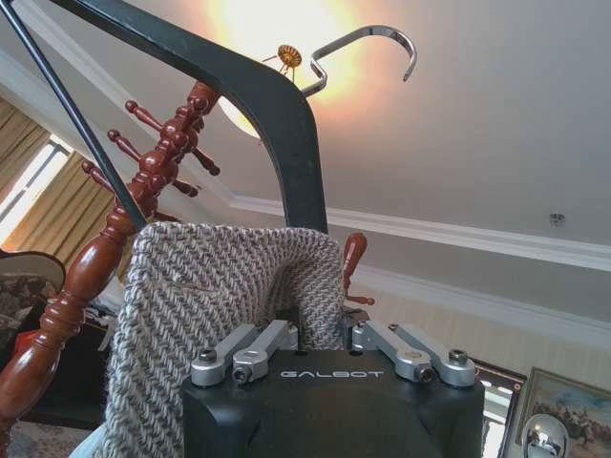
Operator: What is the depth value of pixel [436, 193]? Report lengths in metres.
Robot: 2.61
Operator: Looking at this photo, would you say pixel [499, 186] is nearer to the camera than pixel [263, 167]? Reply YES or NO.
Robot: YES.
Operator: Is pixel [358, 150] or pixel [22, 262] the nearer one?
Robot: pixel [358, 150]
